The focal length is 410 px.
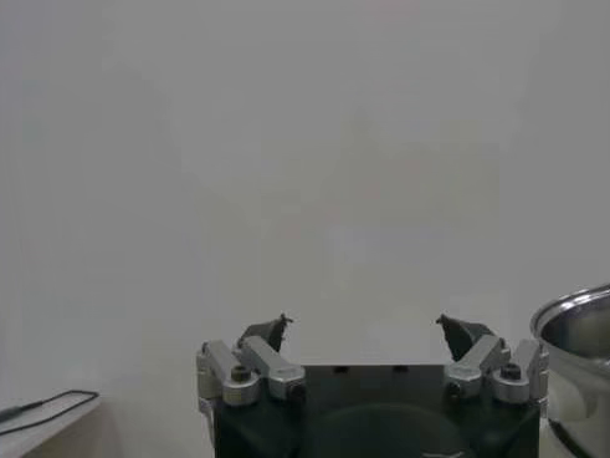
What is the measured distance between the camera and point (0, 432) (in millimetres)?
590

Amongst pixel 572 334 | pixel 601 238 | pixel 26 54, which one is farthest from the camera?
pixel 26 54

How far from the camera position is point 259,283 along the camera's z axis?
2.136 ft

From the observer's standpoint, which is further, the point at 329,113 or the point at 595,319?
the point at 329,113

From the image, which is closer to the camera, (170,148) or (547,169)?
(547,169)

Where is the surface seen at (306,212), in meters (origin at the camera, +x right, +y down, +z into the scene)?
(0.003, -0.026, 0.636)

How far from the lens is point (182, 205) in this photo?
0.661 metres

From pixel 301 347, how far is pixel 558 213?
0.445 metres

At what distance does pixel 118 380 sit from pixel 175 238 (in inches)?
9.93

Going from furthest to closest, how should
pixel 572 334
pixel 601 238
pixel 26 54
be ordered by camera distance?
1. pixel 26 54
2. pixel 601 238
3. pixel 572 334

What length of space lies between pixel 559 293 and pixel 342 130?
414 millimetres

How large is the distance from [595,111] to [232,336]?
2.143 feet

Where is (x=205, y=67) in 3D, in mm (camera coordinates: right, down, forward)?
(-152, -248, 645)

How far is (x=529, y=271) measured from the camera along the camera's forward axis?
592 mm

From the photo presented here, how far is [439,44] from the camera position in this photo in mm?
598

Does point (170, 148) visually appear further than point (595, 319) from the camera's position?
Yes

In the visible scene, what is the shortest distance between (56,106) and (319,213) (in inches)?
17.65

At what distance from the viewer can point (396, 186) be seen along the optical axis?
61.5 centimetres

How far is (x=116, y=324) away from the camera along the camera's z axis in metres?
0.685

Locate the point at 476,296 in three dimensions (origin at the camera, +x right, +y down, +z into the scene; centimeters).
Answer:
(26.3, 10.4, 60.5)

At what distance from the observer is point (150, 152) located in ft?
2.174

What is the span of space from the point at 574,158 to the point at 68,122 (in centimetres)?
78.3

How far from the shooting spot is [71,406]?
2.096ft
